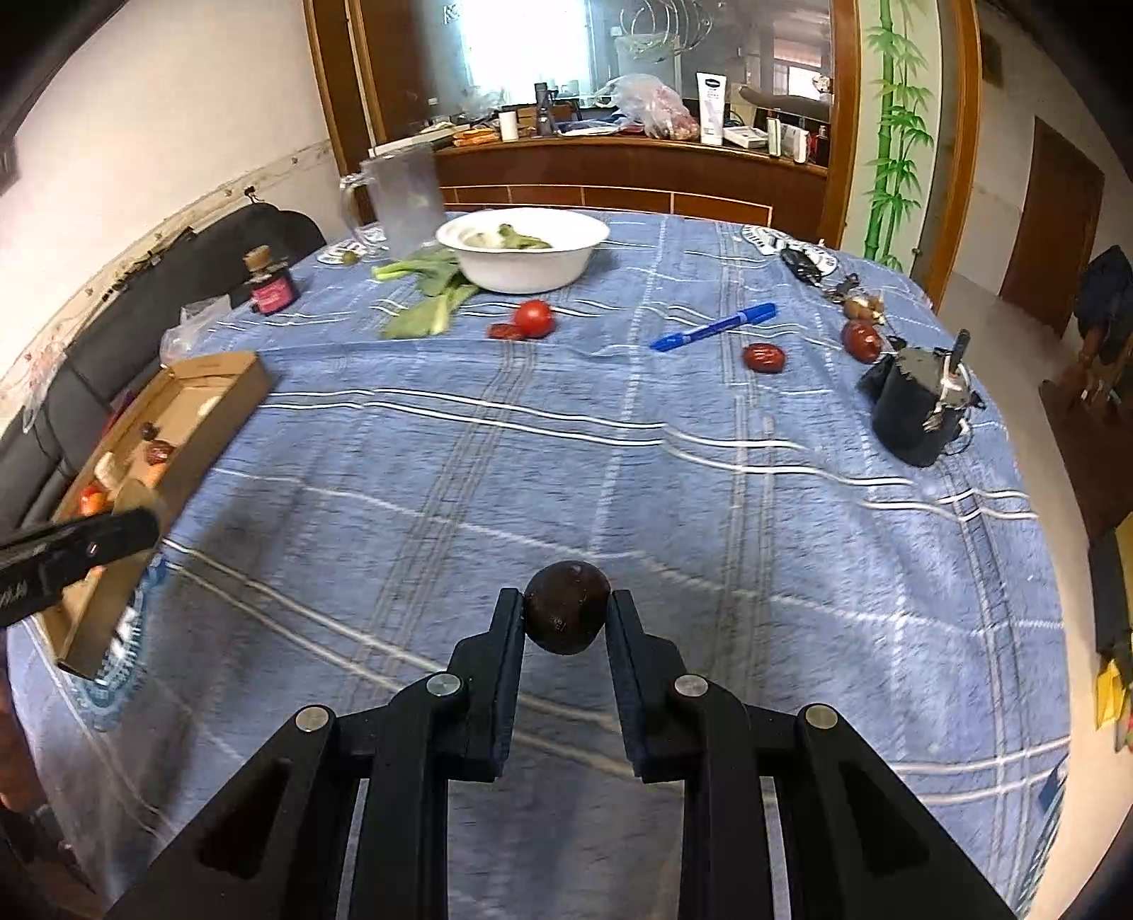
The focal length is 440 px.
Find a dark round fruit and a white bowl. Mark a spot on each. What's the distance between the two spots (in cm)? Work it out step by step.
Dark round fruit: at (567, 606), depth ≈ 11.7 cm
White bowl: at (525, 273), depth ≈ 32.4 cm
Offset across the image ≈ 21.0 cm
Depth offset = 32.4 - 11.7 = 20.7 cm
Total distance = √(offset across the image² + depth offset²) = √(21.0² + 20.7²) = 29.5 cm
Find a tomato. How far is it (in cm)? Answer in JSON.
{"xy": [535, 317], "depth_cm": 29.7}
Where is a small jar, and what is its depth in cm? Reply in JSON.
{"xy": [270, 284], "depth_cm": 40.8}
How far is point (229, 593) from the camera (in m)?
0.19
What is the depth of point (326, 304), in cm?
41.4
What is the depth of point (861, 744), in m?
0.05
